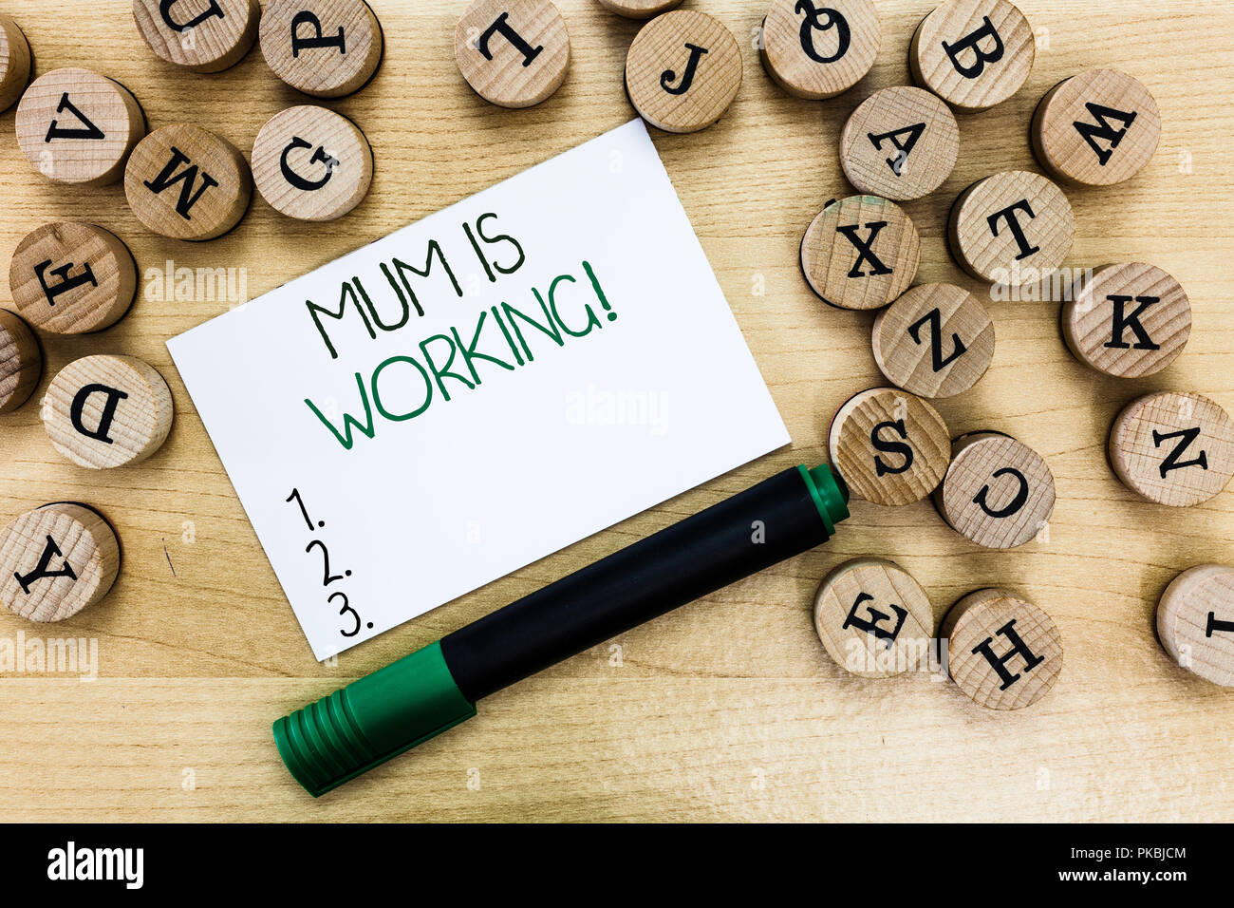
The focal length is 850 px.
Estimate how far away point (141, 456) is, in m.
0.171
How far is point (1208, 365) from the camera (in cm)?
17.5
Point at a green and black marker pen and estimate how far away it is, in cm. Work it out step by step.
Position in the image: (555, 624)
Opposite edges: (284, 757), (842, 485)
Size in pixels = sqrt((842 - 284)^2 + (757 - 485)^2) = 621 px
Real size: about 12.2 cm
Depth = focal length * real size / size in pixels = 850 * 12.2 / 621 = 16.7 cm
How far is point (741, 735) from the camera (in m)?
0.176
